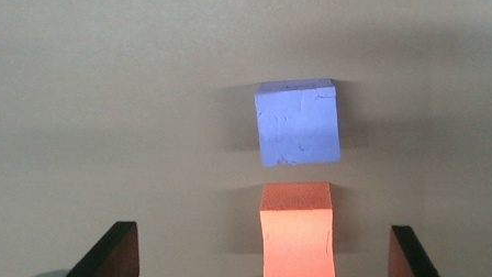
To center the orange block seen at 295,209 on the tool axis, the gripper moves 1.4 cm right and 5.2 cm down.
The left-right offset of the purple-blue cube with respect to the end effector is 1.4 cm right.
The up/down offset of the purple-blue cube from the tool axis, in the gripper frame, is 3.1 cm up.
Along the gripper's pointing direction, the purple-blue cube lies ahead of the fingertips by 16.5 cm.
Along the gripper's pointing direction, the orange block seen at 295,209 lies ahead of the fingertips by 17.8 cm.
